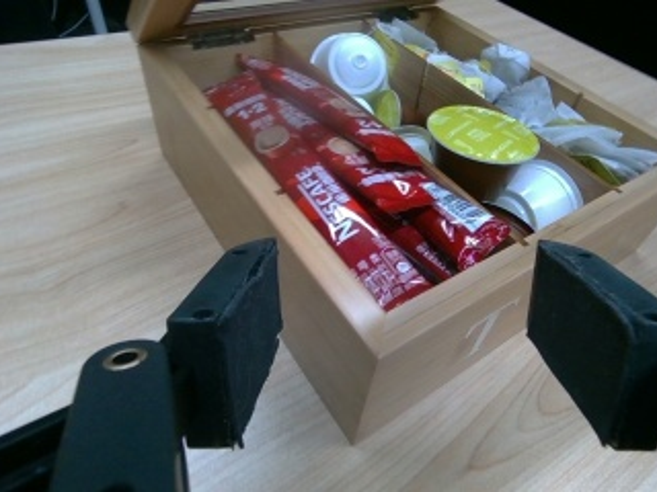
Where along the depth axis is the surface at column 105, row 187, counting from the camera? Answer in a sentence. It's roughly 11.2 inches from the lens.
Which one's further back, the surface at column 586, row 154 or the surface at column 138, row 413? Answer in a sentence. The surface at column 586, row 154 lies farther out.
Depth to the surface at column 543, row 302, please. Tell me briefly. 3.4 inches.
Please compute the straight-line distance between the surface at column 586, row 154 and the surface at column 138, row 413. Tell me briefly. Best guess: 9.5 inches.
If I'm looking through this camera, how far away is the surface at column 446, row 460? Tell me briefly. 7.2 inches.
